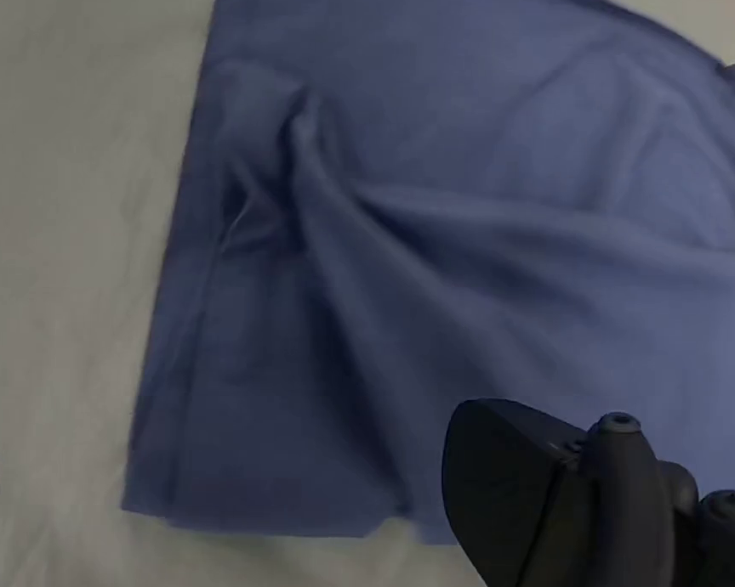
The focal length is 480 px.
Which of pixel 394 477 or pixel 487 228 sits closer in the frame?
pixel 394 477

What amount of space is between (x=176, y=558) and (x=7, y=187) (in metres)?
0.141

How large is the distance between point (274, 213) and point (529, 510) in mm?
129

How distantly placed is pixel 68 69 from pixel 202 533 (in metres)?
0.186

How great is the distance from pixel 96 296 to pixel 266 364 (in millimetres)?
60

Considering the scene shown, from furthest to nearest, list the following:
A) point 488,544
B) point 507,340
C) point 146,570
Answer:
point 507,340
point 146,570
point 488,544

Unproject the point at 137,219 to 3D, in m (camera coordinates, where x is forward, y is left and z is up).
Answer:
(0.152, 0.079, 0.024)

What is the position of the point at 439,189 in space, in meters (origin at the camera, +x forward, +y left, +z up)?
(0.200, -0.031, 0.042)

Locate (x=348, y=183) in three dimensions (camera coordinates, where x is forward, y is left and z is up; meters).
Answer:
(0.184, 0.007, 0.042)

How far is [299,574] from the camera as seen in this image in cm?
14.0

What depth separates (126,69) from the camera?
0.166 m

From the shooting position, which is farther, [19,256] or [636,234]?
[636,234]

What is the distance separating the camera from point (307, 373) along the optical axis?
0.521 feet

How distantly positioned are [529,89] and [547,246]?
0.098 m

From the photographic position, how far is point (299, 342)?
0.526 feet

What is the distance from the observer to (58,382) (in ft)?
0.421

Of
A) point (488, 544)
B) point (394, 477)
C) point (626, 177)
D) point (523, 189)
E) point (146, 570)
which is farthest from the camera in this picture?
point (626, 177)

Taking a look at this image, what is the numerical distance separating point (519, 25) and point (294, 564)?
0.992 feet

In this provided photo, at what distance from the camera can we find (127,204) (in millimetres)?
152

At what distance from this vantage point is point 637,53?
1.026 ft

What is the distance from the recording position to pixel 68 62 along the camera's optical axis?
15.8 cm

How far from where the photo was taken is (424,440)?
162 millimetres
